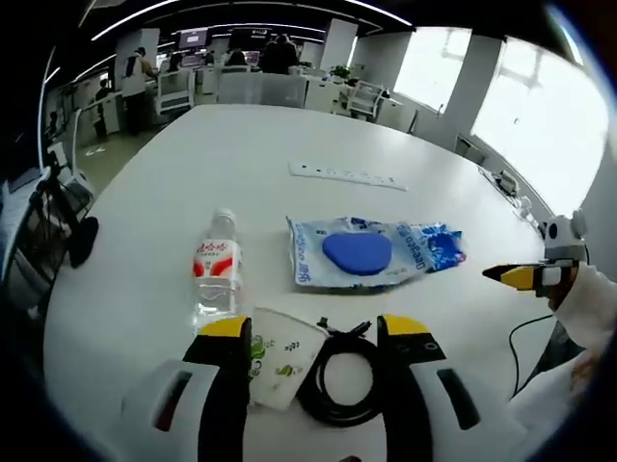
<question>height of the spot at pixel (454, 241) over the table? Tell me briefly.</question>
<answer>Its height is 2 cm.</answer>
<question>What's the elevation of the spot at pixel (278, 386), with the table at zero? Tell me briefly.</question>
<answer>It's 5 cm up.</answer>
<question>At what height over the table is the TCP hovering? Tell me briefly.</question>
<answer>The drop is 10 cm.</answer>
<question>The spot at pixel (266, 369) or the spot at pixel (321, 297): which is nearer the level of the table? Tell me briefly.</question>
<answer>It's the spot at pixel (321, 297).</answer>
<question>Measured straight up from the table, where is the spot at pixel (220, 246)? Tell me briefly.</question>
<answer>Its height is 6 cm.</answer>
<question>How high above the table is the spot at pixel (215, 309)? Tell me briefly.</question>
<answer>Its height is 4 cm.</answer>
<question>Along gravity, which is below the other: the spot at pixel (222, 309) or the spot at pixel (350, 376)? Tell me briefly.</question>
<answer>It's the spot at pixel (350, 376).</answer>
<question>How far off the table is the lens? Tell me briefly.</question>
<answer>It's 23 cm up.</answer>
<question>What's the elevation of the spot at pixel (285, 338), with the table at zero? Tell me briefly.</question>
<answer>It's 6 cm up.</answer>
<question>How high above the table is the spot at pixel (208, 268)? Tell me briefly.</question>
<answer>It's 6 cm up.</answer>
